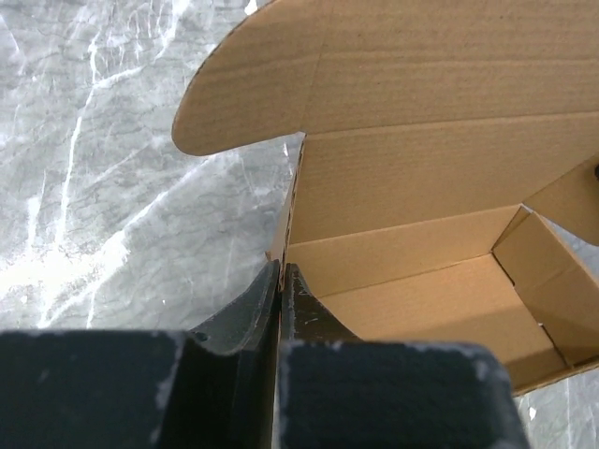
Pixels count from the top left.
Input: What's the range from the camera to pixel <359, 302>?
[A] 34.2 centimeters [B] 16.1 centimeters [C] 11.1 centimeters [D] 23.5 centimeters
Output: D
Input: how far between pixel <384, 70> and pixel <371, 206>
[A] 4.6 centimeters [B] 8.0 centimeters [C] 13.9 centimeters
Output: B
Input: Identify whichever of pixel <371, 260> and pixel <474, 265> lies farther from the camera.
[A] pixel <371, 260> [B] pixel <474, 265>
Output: B
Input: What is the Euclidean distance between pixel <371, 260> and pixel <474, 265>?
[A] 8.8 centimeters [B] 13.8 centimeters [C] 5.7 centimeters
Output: A
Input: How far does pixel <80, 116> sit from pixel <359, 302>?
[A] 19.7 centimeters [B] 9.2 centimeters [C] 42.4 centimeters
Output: A
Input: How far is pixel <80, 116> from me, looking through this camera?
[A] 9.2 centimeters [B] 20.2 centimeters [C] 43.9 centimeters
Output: B
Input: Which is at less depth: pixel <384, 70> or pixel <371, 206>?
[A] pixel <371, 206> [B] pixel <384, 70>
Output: B
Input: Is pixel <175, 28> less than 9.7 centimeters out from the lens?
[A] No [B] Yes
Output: A
